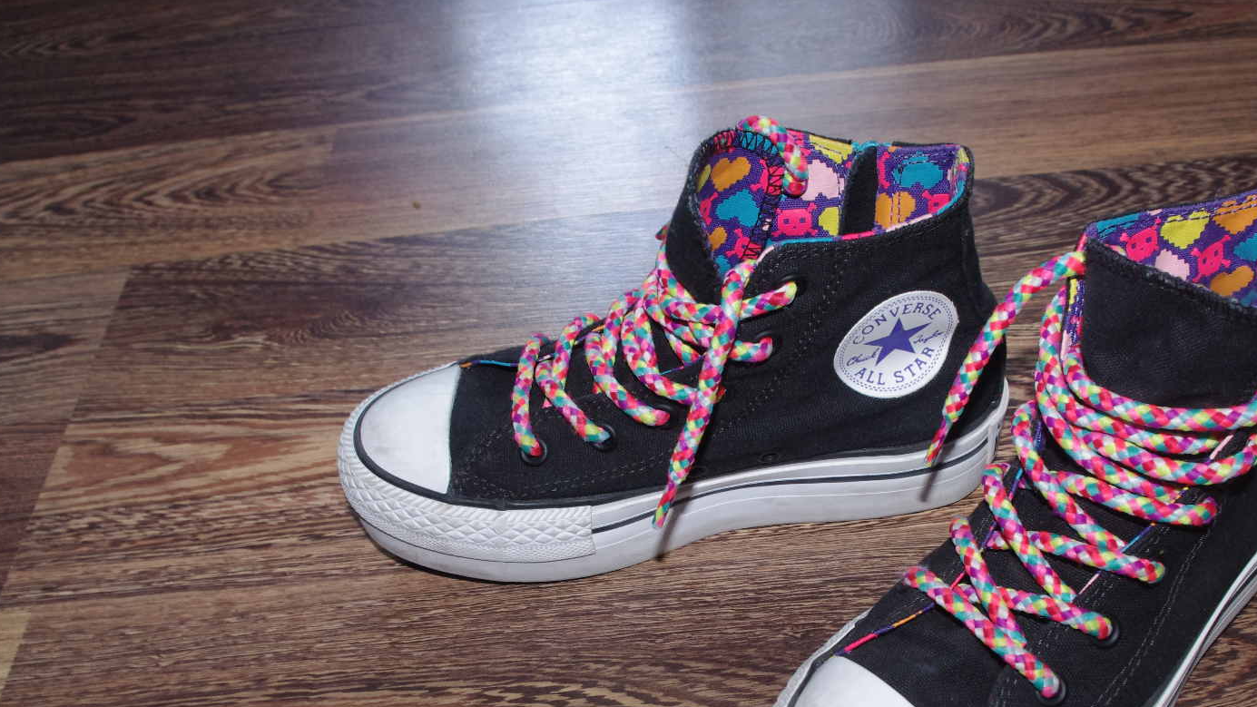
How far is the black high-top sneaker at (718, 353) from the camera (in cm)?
43.4
